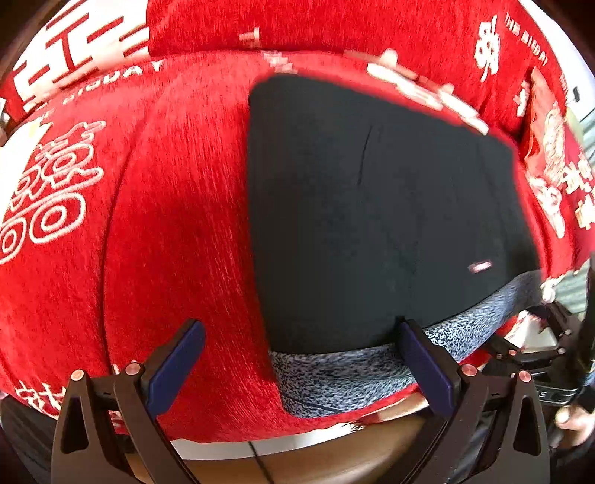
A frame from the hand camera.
the red sofa seat at (167, 223) distance from viewpoint (cm): 14.9
the grey speckled waistband at (353, 369) distance from lens (cm): 9.9
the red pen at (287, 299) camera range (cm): no red pen in view
